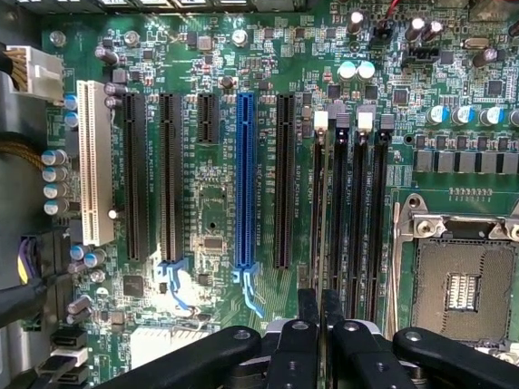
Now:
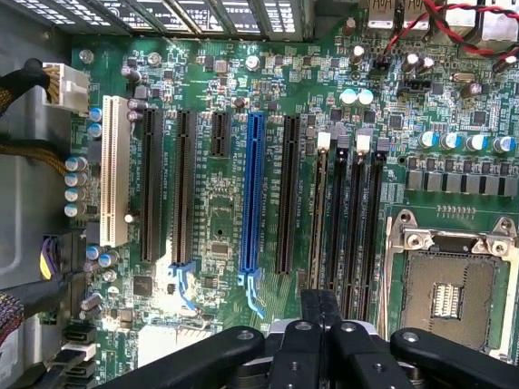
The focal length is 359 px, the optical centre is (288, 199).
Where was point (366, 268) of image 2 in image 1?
[372, 259]
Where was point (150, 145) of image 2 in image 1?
[131, 133]
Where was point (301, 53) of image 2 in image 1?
[293, 23]
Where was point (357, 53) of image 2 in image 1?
[355, 20]
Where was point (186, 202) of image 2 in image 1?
[174, 194]
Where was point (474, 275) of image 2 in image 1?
[492, 263]
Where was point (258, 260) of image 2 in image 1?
[254, 254]
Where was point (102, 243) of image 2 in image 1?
[86, 242]
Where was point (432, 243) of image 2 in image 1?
[444, 229]
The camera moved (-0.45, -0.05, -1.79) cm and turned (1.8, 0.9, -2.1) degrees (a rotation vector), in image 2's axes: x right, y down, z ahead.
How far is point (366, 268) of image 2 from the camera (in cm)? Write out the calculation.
In image 1: (372, 259)
Lens distortion: small
Corrected for the turn = (372, 259) rotated by (-1.8, -0.9, 2.1) degrees = (364, 273)
Shift in y = 273 - 268 = 5 px, too small to triangulate
Depth ≈ 20.6 cm
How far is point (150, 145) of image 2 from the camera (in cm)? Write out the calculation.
In image 1: (131, 133)
Lens distortion: small
Corrected for the turn = (131, 133) rotated by (-1.8, -0.9, 2.1) degrees = (127, 138)
Shift in x = 127 - 150 = -23 px
Pixels from centre = 127 - 288 = -161 px
Depth = (focal length · move right - pixels from centre · move ahead) / shift = (359 · (-0.45) - (-161) · (-1.79)) / (-23) = (-161.55 - 288.19) / (-23) = -449.74 / (-23) = 19.6 cm
